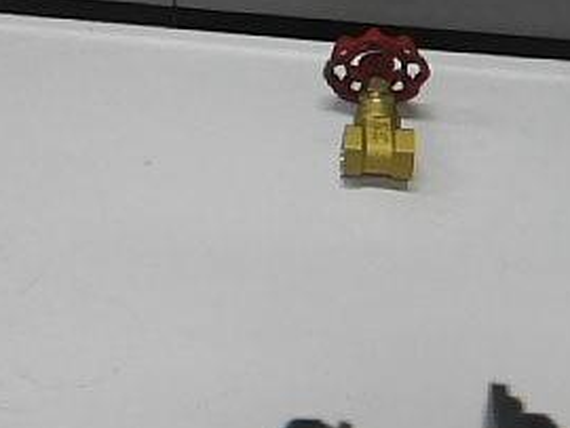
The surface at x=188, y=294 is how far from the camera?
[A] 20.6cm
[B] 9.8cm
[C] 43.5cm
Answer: [C] 43.5cm
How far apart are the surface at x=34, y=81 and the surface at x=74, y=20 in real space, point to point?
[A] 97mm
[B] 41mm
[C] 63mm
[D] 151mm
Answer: [C] 63mm
